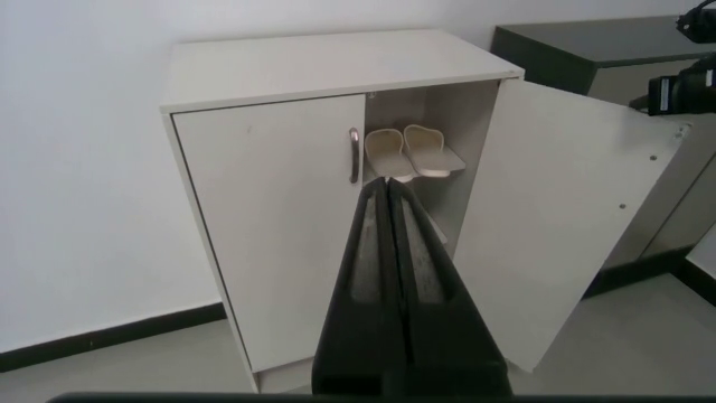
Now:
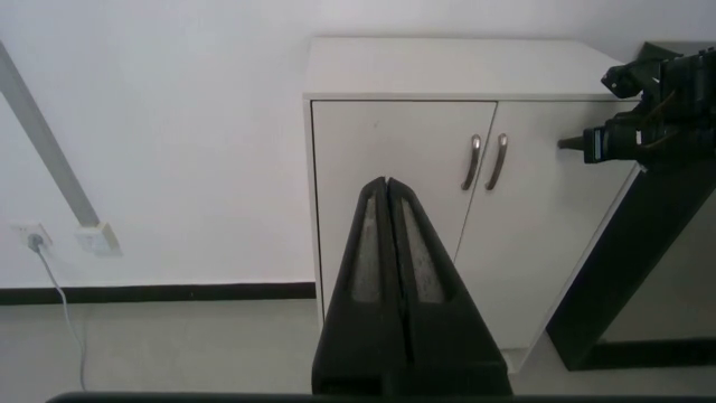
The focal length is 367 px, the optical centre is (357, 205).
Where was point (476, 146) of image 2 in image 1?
[354, 139]
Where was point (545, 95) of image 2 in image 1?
[409, 83]
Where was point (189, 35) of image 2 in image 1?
[22, 52]
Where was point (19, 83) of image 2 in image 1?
out of view
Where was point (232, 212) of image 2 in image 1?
[123, 243]
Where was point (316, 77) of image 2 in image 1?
[174, 88]
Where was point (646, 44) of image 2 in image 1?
[496, 27]
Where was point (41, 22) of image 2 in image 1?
out of view
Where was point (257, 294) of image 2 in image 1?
[172, 326]
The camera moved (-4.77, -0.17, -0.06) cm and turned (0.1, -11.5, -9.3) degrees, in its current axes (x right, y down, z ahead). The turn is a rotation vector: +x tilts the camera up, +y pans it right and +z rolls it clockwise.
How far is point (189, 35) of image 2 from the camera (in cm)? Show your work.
In image 1: (22, 52)
Lens distortion: small
With the camera's turn undone = (22, 52) rotated by (-0.1, 11.5, 9.3) degrees = (161, 33)
Shift in x = 161 − 189 = -28 px
Pixels from centre = 161 − 357 = -196 px
Depth = (focal length × move right − pixels from centre × move ahead) ÷ shift = (367 × (-4.77) − (-196) × (-0.06)) ÷ (-28) = (-1750.59 − 11.76) ÷ (-28) = -1762.35 ÷ (-28) = 62.9 cm
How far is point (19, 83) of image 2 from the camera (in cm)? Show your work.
In image 1: out of view, so can't triangulate
Depth by eye ≈ 65.7 cm
